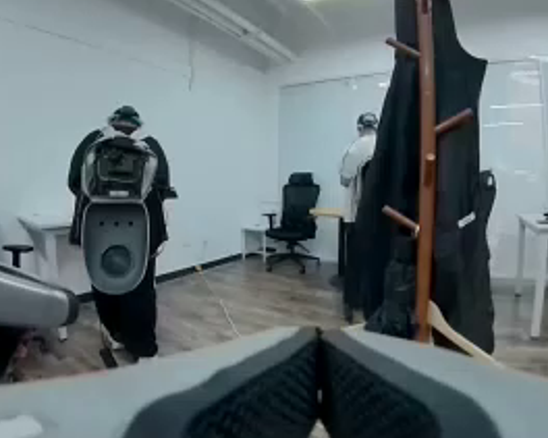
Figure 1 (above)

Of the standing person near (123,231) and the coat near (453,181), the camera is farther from the standing person.
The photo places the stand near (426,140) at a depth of 62cm.
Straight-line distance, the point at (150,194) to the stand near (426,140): 154cm.
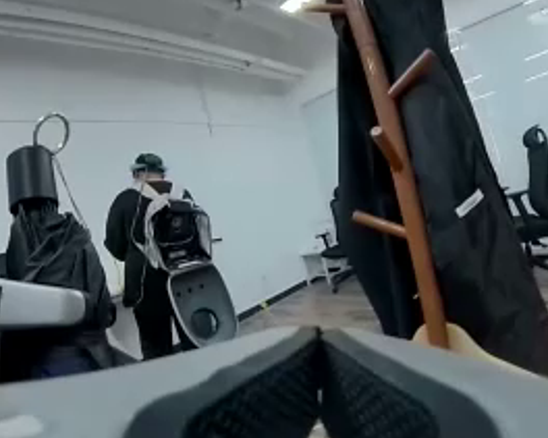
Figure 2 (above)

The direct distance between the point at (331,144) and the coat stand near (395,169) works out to 378cm.
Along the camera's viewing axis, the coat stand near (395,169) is 45cm out.
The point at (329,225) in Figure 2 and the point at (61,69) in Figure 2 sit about 361cm from each other.
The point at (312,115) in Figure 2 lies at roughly 421cm from the camera.
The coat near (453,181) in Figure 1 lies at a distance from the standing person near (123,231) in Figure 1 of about 161cm.
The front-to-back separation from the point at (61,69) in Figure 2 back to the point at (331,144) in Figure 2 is 158cm.
